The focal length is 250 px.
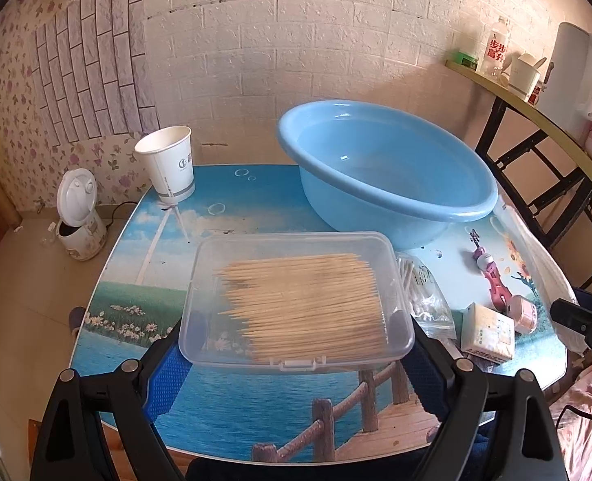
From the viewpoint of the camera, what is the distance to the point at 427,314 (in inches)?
6.95

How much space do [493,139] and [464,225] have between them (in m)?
0.523

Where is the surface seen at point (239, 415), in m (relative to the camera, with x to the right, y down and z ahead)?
(-0.041, 0.127, 0.147)

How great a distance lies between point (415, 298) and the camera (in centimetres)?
18.3

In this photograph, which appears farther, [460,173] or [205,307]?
[460,173]

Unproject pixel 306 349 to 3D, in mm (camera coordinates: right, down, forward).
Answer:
(4, 38, 82)

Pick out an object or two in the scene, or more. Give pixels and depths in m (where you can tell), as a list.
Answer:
- pink toy (489,269): 0.231 m
- picture-printed table (257,408): 0.152 m
- kettle (80,220)
- tissue pack (489,332): 0.168 m
- paper cup (171,162): 0.255 m
- light blue basin (387,171): 0.347 m

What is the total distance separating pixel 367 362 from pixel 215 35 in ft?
2.517

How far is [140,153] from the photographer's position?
231 millimetres

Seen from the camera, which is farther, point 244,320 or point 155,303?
point 155,303

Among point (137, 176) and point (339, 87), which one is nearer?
point (339, 87)

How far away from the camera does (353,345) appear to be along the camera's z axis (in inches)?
3.24

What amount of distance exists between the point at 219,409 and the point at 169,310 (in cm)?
10.0

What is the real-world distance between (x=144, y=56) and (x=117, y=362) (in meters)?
0.803

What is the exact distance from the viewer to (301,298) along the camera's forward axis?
0.307ft

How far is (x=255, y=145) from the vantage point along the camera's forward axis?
768 millimetres

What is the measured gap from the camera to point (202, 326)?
0.087 m

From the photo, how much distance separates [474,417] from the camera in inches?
1.61
